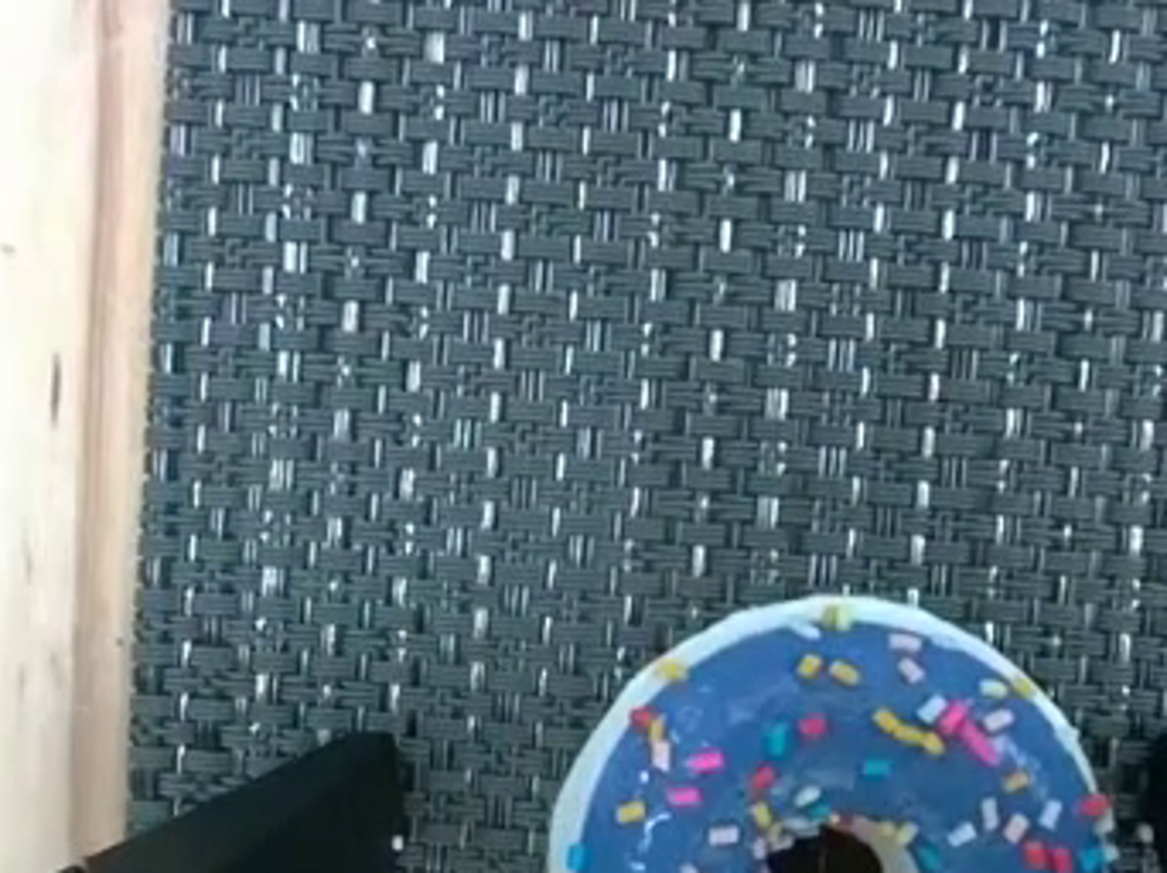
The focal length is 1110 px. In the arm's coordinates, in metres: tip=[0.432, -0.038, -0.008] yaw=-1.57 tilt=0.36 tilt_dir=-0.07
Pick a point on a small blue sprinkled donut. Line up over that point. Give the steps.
Small blue sprinkled donut: pixel (830, 854)
Going straight down, the gripper lands at: (784, 789)
Error right in the picture ≈ 0.002 m
Error up in the picture ≈ -0.003 m
Picture right, in the arm's axes = (cos(yaw), sin(yaw)) = (cos(-1.57), sin(-1.57)) = (0.001, -1.000)
Picture up, in the arm's axes = (-sin(yaw), cos(yaw)) = (1.000, 0.001)
Move = error right * picture right + error up * picture up = 0.002 * (0.001, -1.000) + (-0.003) * (1.000, 0.001) = (-0.003, -0.002) m
Goal = tip + move = (0.432, -0.038) + (-0.003, -0.002) = (0.429, -0.040) m
Length of the move = sqrt((-0.003)^2 + (-0.002)^2) = 0.004 m
Lined up to begin with (within 0.02 m)? 0.004 < 0.02, so yes
